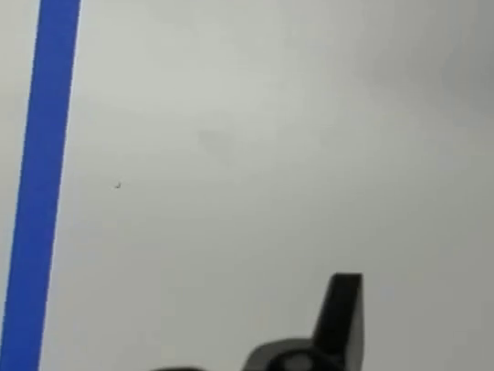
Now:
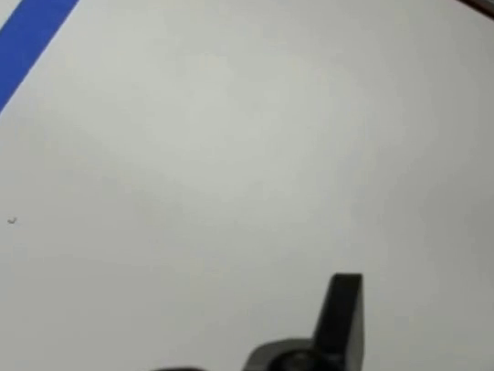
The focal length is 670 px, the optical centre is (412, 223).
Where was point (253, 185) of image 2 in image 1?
[278, 87]
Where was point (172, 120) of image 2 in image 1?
[194, 63]
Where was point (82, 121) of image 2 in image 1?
[130, 92]
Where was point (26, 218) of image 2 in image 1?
[126, 181]
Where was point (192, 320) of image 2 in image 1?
[280, 206]
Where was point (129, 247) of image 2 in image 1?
[209, 171]
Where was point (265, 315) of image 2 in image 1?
[331, 181]
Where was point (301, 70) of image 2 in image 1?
out of view
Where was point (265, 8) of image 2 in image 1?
out of view
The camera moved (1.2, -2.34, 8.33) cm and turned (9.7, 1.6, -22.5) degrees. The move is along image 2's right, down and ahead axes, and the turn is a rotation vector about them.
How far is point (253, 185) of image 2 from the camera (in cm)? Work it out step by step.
Same point in image 1: (278, 87)
Lens distortion: small
With the camera's turn undone = (278, 87) rotated by (-9.7, -1.6, 22.5) degrees = (302, 156)
Parallax in x = 302 - 253 = 49 px
Pixels from centre = 302 - 412 = -110 px
Depth = (focal length × move right - pixels from centre × move ahead) / parallax = (670 × 1.2 - (-110) × 8.33) / 49 = (804 - (-916.3)) / 49 = 1720.3 / 49 = 35.1 cm
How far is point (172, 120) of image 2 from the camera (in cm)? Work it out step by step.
Same point in image 1: (194, 63)
Lens distortion: small
With the camera's turn undone = (194, 63) rotated by (-9.7, -1.6, 22.5) degrees = (236, 104)
Parallax in x = 236 - 172 = 64 px
Pixels from centre = 236 - 412 = -176 px
Depth = (focal length × move right - pixels from centre × move ahead) / parallax = (670 × 1.2 - (-176) × 8.33) / 64 = (804 - (-1466.08)) / 64 = 2270.08 / 64 = 35.5 cm
